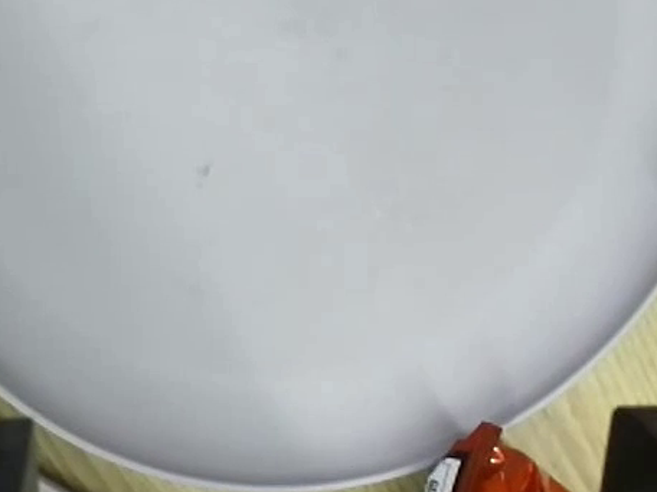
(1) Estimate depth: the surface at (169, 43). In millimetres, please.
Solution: 307
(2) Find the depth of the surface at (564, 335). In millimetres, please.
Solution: 351
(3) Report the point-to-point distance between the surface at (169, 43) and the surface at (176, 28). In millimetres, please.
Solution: 5
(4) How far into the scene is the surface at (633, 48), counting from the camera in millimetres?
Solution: 344
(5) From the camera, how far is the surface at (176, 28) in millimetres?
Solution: 307
